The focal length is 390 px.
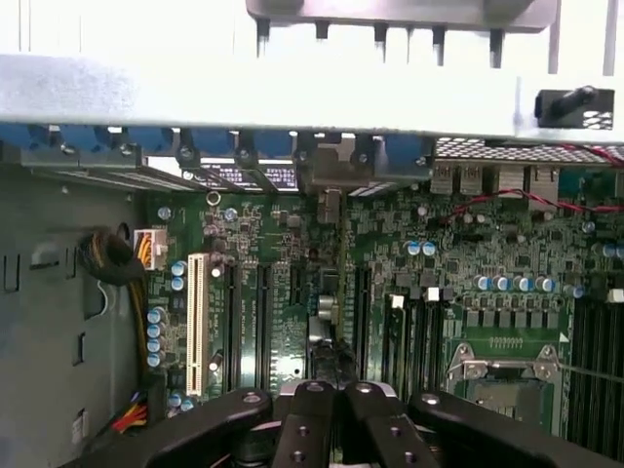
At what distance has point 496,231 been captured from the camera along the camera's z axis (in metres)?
0.24

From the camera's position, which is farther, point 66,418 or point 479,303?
point 479,303

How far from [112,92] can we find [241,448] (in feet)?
0.30

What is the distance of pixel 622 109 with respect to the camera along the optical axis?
9.3 cm

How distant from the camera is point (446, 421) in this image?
0.09 metres

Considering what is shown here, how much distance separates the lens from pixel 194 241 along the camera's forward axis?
0.790 ft

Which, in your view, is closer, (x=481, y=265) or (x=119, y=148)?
(x=119, y=148)

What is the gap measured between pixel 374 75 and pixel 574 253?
0.22m

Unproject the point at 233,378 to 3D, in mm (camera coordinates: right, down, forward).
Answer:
(-49, 89, 242)

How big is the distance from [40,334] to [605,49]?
1.221 ft

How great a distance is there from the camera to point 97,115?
0.09 meters

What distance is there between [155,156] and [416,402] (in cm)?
11.4

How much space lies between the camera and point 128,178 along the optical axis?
167mm

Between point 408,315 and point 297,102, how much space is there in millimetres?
179

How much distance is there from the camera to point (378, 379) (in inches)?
9.60

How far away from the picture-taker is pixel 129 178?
6.59 inches

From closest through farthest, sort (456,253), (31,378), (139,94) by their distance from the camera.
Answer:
(139,94) → (31,378) → (456,253)

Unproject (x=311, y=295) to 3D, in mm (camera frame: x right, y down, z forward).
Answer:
(0, 36, 243)

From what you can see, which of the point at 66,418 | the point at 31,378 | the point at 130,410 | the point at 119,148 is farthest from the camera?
the point at 130,410

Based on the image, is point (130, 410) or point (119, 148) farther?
point (130, 410)

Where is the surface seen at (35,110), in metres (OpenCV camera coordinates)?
(-0.066, -0.030, 0.090)

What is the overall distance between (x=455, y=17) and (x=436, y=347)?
0.716 feet

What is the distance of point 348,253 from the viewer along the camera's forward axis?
0.797ft
